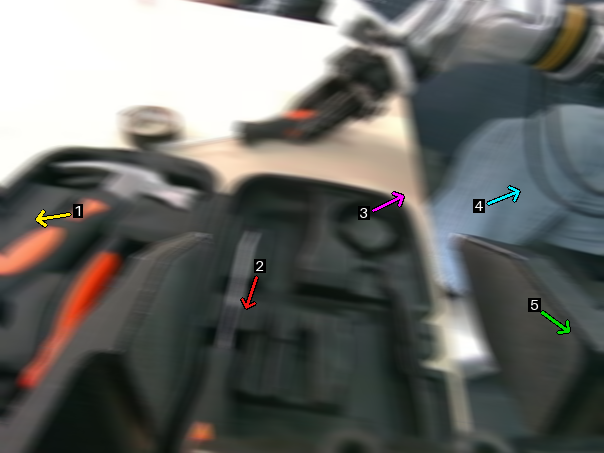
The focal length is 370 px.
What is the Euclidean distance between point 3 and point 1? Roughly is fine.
11 in
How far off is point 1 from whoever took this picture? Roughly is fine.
9 in
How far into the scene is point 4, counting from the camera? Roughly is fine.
30 in
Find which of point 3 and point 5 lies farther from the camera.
Point 3
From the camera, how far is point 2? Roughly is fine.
9 in
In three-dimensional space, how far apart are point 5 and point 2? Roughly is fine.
7 in
